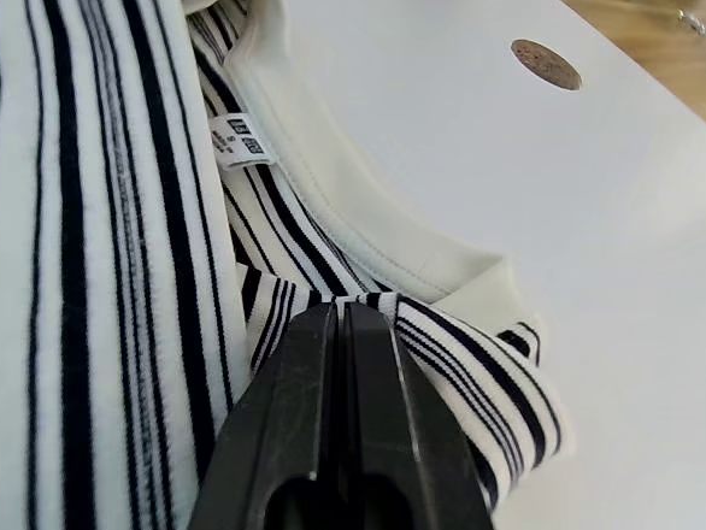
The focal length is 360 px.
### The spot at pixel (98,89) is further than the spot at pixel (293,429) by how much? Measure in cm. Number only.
5

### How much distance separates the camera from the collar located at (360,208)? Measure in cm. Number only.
12

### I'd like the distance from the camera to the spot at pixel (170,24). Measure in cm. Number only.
13

